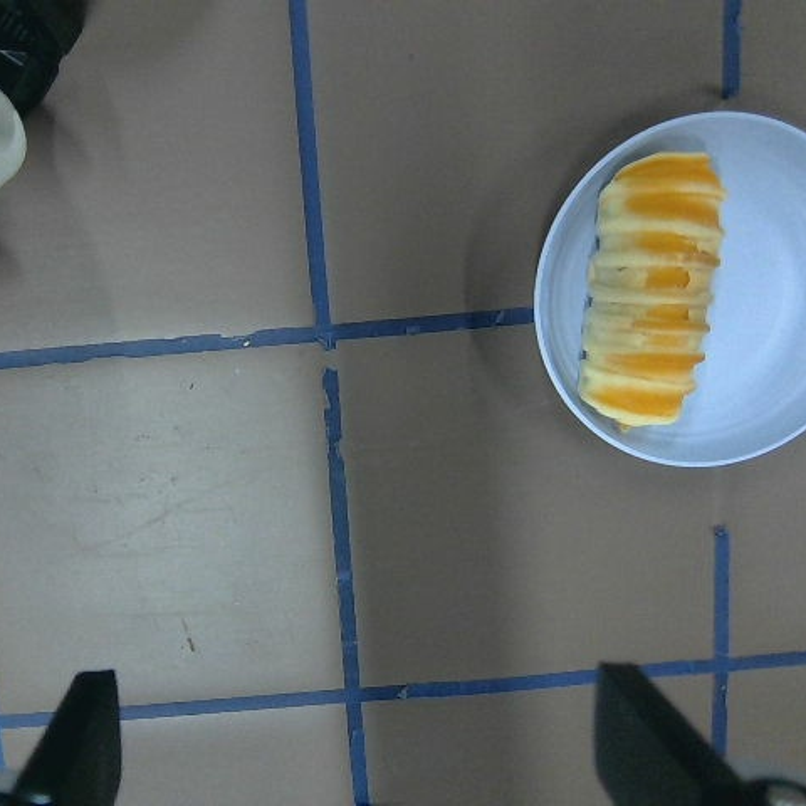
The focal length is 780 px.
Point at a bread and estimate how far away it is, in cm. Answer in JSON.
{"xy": [652, 267], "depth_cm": 42.1}
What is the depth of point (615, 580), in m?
0.501
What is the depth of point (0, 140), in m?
0.415
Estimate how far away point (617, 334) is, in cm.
43.5
